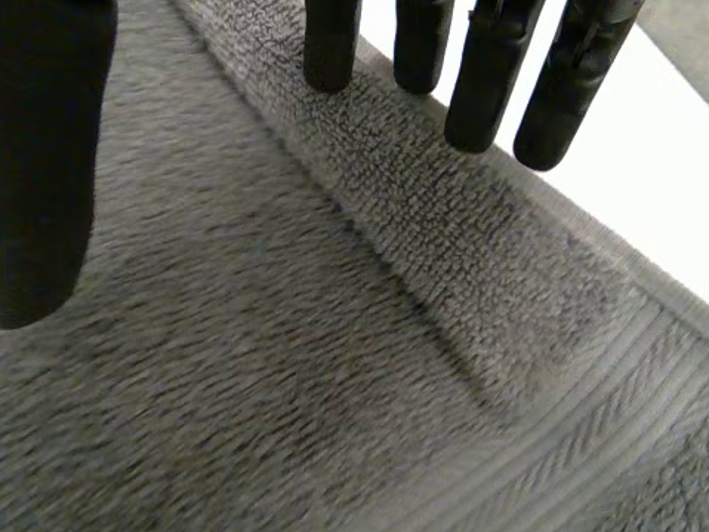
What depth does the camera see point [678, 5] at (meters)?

0.517 meters

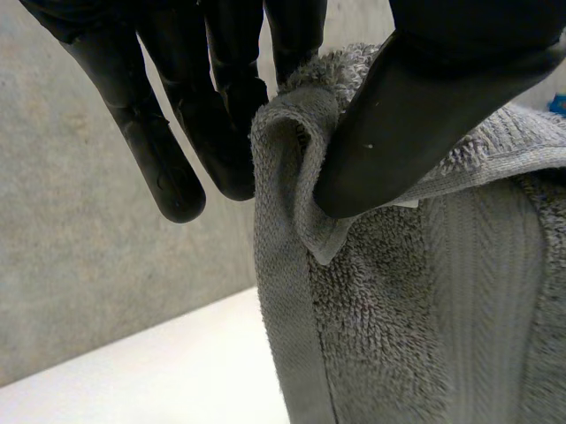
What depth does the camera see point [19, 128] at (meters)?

0.569 meters

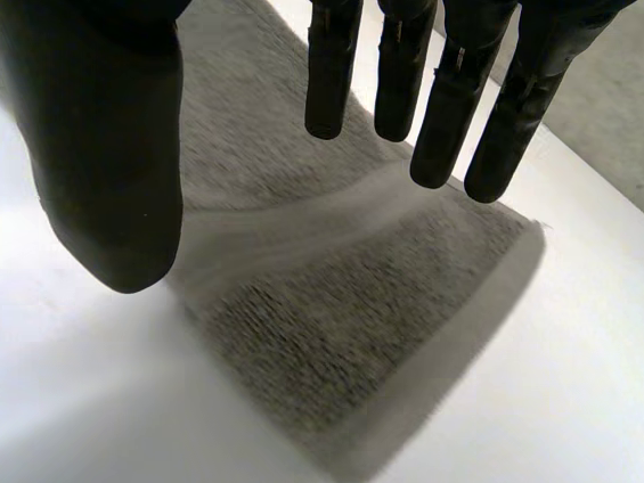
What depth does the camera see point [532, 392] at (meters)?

0.220 meters

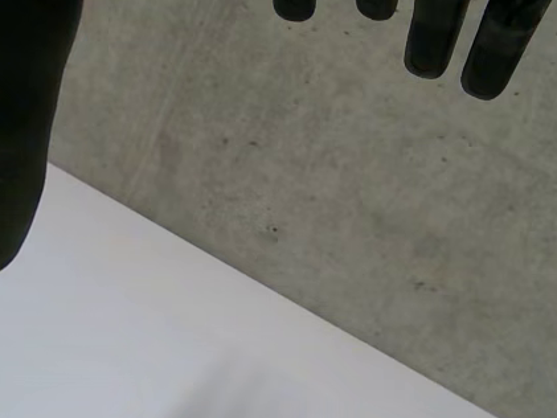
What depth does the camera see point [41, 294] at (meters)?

0.485 meters

